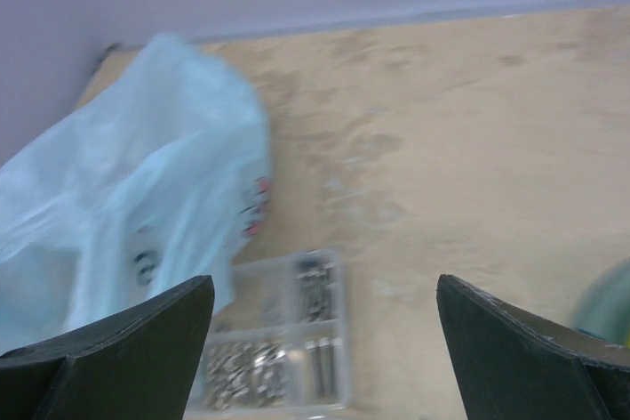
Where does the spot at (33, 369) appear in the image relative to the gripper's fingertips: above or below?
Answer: Below
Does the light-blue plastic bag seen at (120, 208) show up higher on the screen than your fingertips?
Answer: Yes
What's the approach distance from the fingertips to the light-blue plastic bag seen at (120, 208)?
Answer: Around 3.4 inches
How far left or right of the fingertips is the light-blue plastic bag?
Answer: Left 5.0 inches
